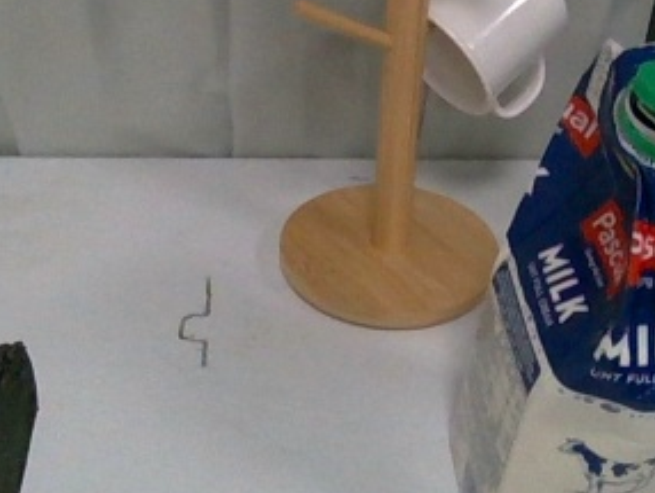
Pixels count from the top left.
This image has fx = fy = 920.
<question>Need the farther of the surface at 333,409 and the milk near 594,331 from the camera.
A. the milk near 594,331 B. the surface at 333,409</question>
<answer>B</answer>
